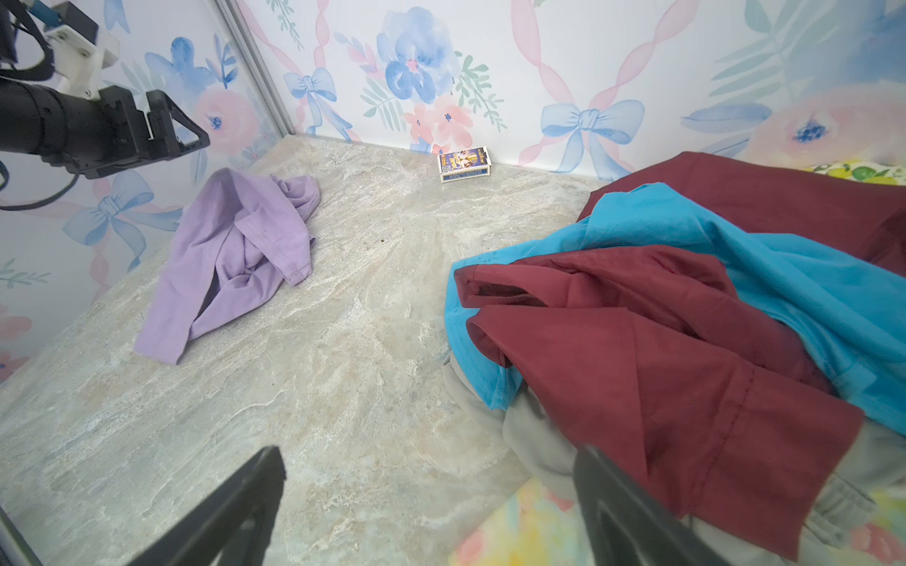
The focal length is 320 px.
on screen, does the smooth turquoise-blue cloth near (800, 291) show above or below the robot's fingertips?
Above
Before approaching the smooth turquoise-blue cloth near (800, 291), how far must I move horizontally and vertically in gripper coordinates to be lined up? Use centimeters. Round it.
Right 29cm and down 3cm
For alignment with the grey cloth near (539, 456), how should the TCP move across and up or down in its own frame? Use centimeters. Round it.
Right 10cm and down 15cm
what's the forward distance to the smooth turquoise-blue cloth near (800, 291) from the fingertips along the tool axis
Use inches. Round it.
6in
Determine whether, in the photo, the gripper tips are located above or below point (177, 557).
Above
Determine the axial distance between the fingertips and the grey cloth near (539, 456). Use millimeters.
112mm
